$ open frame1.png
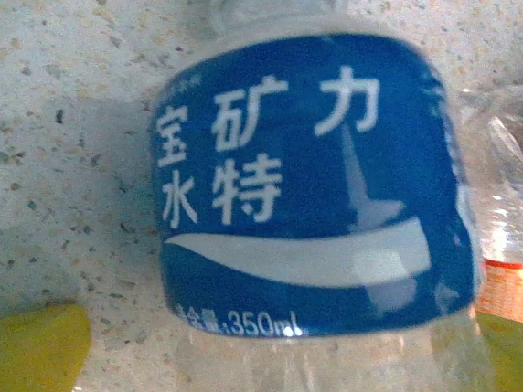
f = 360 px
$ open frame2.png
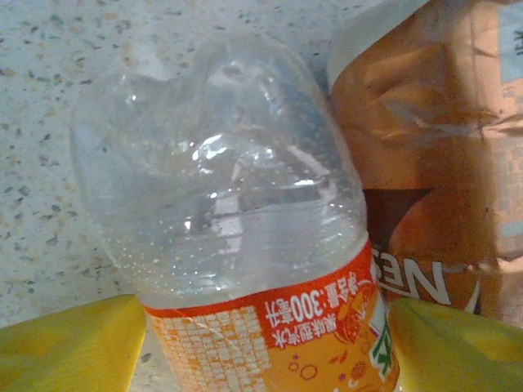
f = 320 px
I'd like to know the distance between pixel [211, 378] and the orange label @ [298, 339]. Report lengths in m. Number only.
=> 0.023
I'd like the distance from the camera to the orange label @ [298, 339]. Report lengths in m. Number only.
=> 0.071
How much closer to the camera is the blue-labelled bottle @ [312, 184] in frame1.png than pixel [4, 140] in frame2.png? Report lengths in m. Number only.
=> 0.040
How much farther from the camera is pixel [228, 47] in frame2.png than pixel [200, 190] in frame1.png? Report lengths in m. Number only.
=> 0.050
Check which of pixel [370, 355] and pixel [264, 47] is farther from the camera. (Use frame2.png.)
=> pixel [264, 47]
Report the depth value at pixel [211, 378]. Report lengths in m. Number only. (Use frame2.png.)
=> 0.073
